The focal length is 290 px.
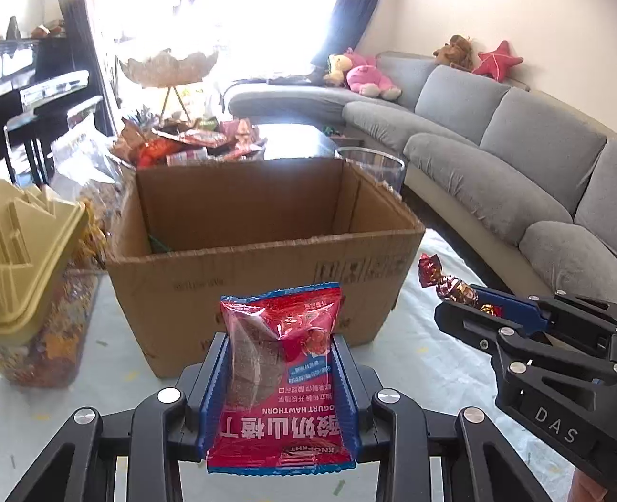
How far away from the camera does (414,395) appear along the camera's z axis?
259 mm

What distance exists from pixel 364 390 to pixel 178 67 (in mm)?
511

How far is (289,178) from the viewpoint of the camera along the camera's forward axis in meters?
0.309

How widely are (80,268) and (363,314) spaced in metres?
0.314

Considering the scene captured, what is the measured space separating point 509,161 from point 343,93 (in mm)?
1164

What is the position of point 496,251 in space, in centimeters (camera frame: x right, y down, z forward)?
(66.5, -0.6, 87.8)

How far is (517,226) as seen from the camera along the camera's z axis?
76.1cm

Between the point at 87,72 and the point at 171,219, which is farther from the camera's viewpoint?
the point at 87,72

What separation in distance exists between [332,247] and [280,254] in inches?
1.37

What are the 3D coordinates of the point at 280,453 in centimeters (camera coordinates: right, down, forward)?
(-0.8, 7.1, 8.6)

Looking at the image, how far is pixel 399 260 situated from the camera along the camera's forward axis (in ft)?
0.736

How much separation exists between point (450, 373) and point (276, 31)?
165.36 inches

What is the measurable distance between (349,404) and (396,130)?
1460 mm

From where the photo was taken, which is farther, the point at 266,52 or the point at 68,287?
the point at 266,52

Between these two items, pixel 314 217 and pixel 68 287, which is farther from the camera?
pixel 314 217

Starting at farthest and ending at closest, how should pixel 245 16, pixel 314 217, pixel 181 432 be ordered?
pixel 245 16, pixel 314 217, pixel 181 432

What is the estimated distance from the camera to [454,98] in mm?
1549

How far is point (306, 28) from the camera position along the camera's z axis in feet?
9.451

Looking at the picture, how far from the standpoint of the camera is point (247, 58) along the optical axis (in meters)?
3.332

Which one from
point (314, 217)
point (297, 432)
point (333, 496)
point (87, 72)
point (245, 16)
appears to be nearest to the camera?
point (297, 432)

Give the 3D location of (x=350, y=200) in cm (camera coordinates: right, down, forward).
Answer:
(4.8, -5.7, 32.4)

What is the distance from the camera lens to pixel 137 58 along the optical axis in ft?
1.140

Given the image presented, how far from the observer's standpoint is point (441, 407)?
0.248 meters
